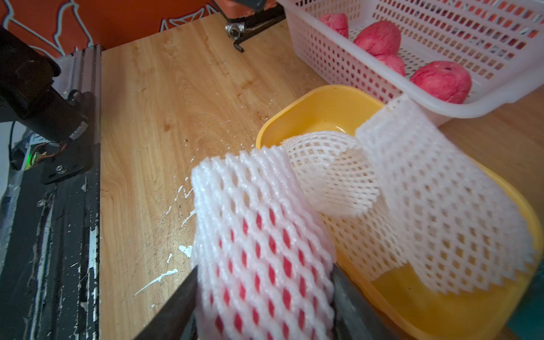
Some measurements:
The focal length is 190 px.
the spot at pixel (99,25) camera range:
50 cm
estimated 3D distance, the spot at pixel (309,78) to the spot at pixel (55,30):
63 cm
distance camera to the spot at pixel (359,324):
6 cm
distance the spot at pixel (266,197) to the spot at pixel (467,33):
46 cm
